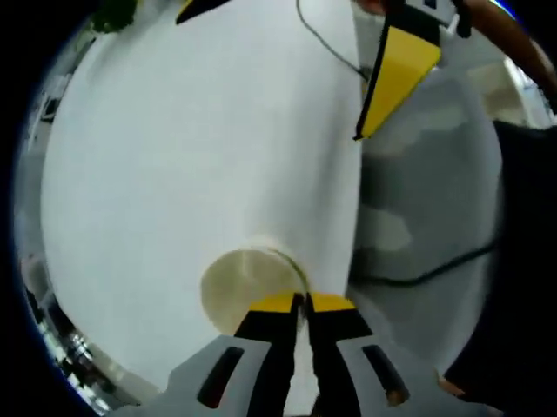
From where the picture was taken, the white table @ (191,156) is about 204 millimeters away.
The distance of the paper cup @ (248,287) from the white table @ (191,156) is about 189 millimeters.
Comparing point (354,101) and the paper cup @ (248,287), the more distant object is point (354,101).
The distance between the lens and point (227,260) is 100 millimeters.
In the real scene, point (388,319) and point (354,101) are separated by 308 millimeters, point to point.
Comparing point (452,250) with point (344,282), the object at greater depth is point (344,282).
